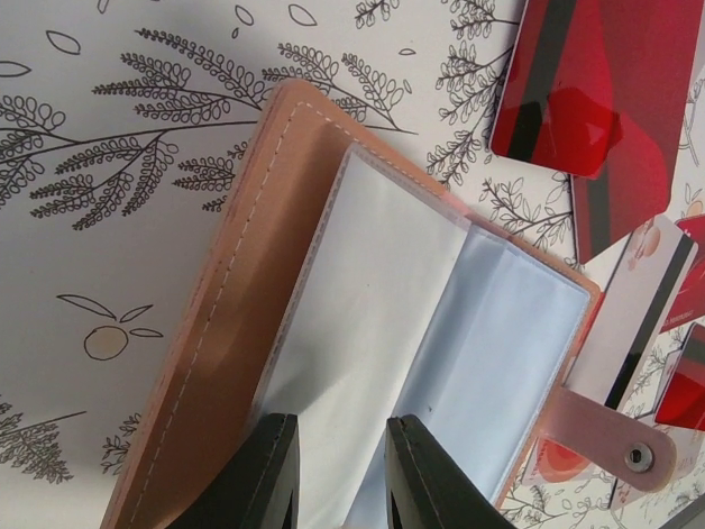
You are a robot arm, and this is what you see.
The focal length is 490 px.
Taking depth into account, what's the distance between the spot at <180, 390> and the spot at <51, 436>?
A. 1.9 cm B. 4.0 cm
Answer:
B. 4.0 cm
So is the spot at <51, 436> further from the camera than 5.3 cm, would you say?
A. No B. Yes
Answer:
B. Yes
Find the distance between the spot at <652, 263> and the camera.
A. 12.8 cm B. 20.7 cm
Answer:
B. 20.7 cm
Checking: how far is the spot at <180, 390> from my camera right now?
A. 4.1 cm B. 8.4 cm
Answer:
B. 8.4 cm
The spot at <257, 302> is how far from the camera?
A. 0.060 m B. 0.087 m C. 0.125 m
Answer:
B. 0.087 m
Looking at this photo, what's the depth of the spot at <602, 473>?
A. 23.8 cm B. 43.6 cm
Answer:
A. 23.8 cm
